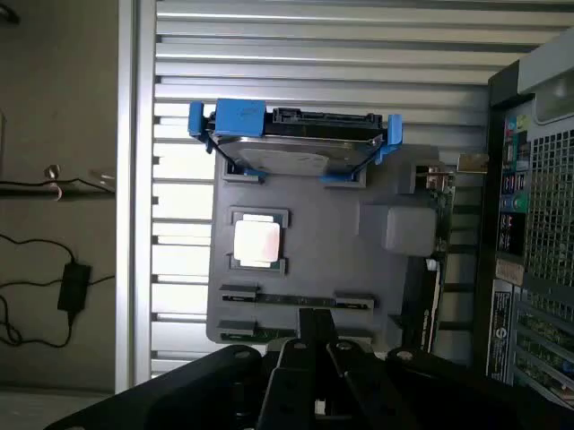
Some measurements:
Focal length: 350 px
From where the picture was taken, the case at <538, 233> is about 0.275 m away.
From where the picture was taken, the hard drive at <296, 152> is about 0.222 m away.
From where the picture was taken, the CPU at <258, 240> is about 0.332 m away.
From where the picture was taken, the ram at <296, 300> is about 0.348 m away.
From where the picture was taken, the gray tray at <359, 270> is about 0.345 m away.
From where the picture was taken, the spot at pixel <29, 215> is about 1.230 m away.
